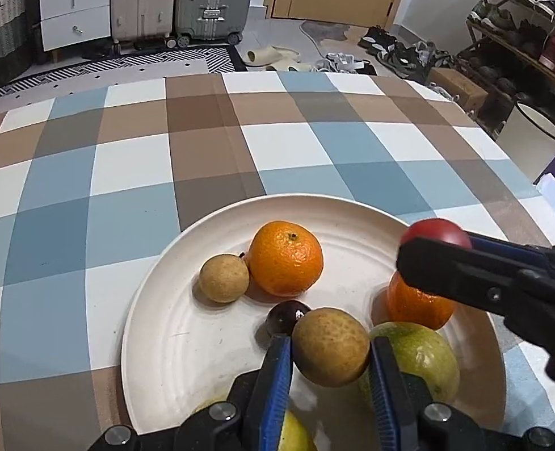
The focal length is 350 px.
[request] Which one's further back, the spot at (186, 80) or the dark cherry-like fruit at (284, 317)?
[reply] The spot at (186, 80).
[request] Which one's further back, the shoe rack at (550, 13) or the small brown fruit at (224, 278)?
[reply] The shoe rack.
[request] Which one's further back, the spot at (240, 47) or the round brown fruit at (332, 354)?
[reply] The spot at (240, 47).
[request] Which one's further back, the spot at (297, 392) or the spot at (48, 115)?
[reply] The spot at (48, 115).
